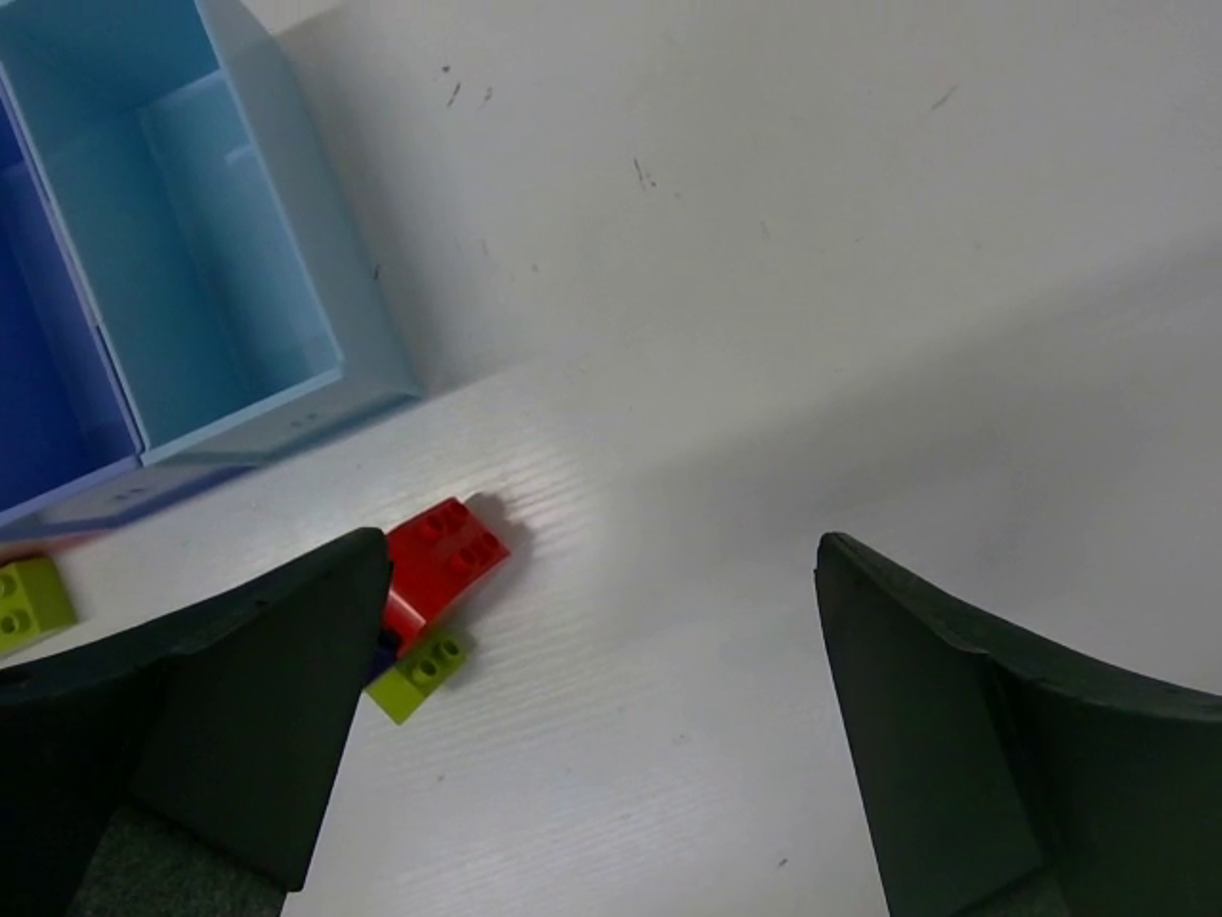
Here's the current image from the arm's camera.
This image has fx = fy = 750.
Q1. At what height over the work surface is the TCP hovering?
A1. 15.2 cm

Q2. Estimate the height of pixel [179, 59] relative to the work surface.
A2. 2.1 cm

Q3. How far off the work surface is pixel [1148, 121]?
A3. 0.0 cm

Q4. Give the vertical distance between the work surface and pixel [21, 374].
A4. 2.4 cm

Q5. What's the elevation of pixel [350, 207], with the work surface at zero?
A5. 0.0 cm

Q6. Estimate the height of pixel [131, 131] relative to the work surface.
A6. 1.7 cm

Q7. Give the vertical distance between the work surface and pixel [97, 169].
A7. 4.6 cm

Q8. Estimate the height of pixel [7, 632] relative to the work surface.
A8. 1.9 cm

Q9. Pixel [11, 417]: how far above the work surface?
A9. 3.5 cm

